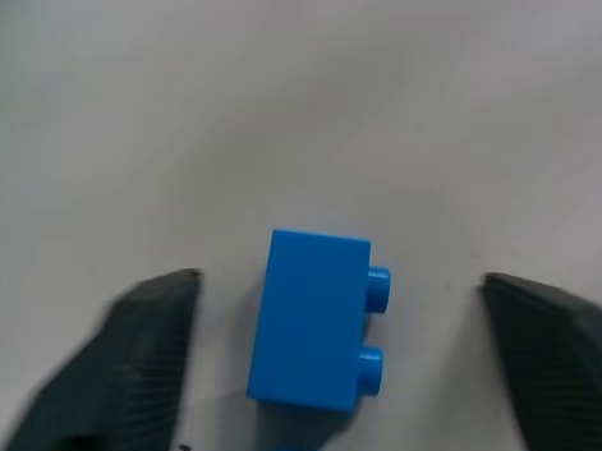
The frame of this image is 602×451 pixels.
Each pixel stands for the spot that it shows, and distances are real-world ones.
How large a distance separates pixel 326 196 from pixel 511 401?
0.186ft

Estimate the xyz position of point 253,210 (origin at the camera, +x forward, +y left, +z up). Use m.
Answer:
(0.115, 0.011, 0.003)

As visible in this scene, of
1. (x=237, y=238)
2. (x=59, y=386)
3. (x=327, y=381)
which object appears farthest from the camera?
(x=237, y=238)

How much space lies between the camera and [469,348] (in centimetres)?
10.0

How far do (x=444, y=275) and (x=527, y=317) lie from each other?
0.020 metres

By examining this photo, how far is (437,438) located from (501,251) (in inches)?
1.60

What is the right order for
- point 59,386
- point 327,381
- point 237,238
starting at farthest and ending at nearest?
point 237,238
point 327,381
point 59,386

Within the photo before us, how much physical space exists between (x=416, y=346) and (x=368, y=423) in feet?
0.059

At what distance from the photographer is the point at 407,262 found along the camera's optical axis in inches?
4.22

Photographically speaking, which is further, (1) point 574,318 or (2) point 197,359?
(2) point 197,359

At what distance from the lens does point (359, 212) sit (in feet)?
0.368

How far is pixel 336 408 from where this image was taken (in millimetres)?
86

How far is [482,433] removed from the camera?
0.302 feet

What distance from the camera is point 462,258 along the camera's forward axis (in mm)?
106

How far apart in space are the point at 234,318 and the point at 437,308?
0.043 meters

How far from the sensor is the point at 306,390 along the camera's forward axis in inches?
3.44

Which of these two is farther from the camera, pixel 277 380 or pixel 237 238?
pixel 237 238

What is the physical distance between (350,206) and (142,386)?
6.2 cm

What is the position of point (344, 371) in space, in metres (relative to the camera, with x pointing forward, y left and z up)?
(0.088, -0.008, -0.026)

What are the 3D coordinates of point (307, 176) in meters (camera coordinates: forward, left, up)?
(0.117, -0.001, 0.011)

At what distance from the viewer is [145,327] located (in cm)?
7.5

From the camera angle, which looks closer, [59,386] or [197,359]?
[59,386]

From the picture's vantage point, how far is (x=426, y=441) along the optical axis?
0.094m
